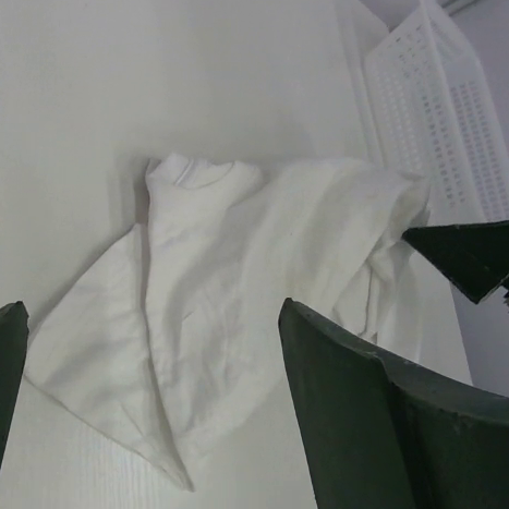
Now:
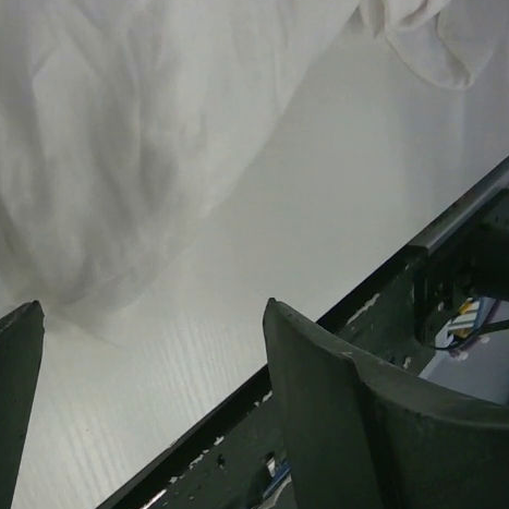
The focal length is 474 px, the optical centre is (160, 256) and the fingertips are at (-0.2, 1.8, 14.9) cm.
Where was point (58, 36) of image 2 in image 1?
[196, 306]
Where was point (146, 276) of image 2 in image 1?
[220, 432]
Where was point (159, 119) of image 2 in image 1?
[235, 349]
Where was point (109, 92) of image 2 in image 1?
[216, 332]
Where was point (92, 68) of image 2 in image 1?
[207, 321]
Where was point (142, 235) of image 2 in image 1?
[221, 407]
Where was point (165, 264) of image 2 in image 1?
[230, 429]
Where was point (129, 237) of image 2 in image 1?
[215, 406]
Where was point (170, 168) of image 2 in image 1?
[238, 374]
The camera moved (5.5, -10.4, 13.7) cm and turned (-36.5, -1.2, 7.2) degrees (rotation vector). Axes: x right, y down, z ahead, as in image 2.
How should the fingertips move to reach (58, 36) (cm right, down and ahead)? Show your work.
Same point in image 1: (196, 306)
Lens distortion: small
Without the rotation = (196, 306) rotated by (36.5, 1.2, -7.2) degrees = (198, -29)
Shift in x = 198 - 58 = 140 px
Pixels from centre = 198 - 160 = 38 px
Depth = (focal length * move right - pixels from centre * move ahead) / shift = (474 * 5.5 - 38 * 13.7) / 140 = (2607 - 520.6) / 140 = 2086.4 / 140 = 14.9 cm
Right of the camera = (x - centre x) * depth / focal length = (58 - 160) * 14.9 / 474 = -3.2 cm
Down from the camera = (y - centre y) * depth / focal length = (36 - 256) * 14.9 / 474 = -6.9 cm
From the fingertips = (right, down, depth) - fingertips = (-3.2, -6.9, 14.9) - (-0.2, 1.8, 14.9) = (-3.0, -8.7, 0.0) cm
Between the fingers? no
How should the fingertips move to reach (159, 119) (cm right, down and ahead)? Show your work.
Same point in image 1: (235, 349)
Lens distortion: small
Without the rotation = (235, 349) rotated by (36.5, 1.2, -7.2) degrees = (244, 19)
Shift in y = 19 - 119 = -100 px
Pixels from centre = 19 - 256 = -237 px
Depth = (focal length * move down - pixels from centre * move ahead) / shift = (474 * (-10.4) - (-237) * 13.7) / (-100) = (-4929.6 - (-3246.9)) / (-100) = -1682.7 / (-100) = 16.8 cm
Right of the camera = (x - centre x) * depth / focal length = (159 - 160) * 16.8 / 474 = 0.0 cm
Down from the camera = (y - centre y) * depth / focal length = (119 - 256) * 16.8 / 474 = -4.9 cm
From the fingertips = (right, down, depth) - fingertips = (0.0, -4.9, 16.8) - (-0.2, 1.8, 14.9) = (0.2, -6.7, 1.9) cm
Between the fingers? no
